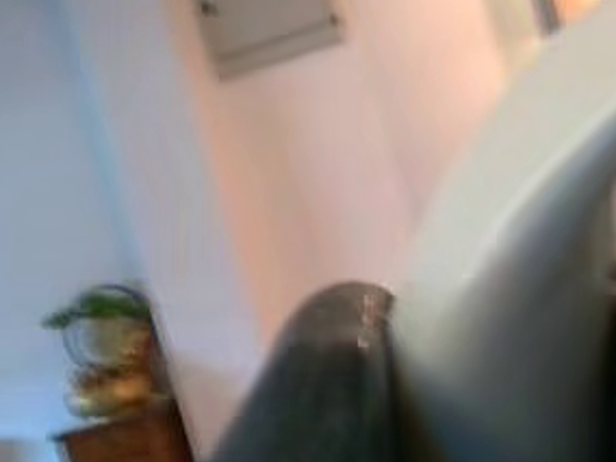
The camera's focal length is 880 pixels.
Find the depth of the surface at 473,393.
70 millimeters.
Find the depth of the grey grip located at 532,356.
70 millimeters.
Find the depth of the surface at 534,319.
69 millimeters.
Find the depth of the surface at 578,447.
73 millimeters.
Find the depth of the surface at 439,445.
72 millimeters.
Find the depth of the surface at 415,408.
72 millimeters.
